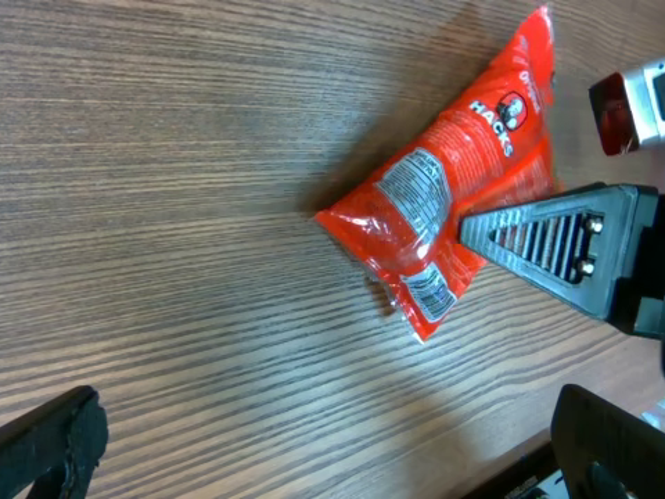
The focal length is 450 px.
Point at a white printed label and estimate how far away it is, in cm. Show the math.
Location: (413, 185)
Opposite edges: (399, 162), (445, 219)
Span in pixels = sqrt((445 - 399)^2 + (219 - 162)^2) = 73 px
Physical span ≈ 3.8 cm
Depth = focal length * physical span / span in pixels = 450 * 3.8 / 73 = 23.4 cm
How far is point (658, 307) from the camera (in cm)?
19.5
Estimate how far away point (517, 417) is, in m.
0.40
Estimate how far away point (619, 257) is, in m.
0.21
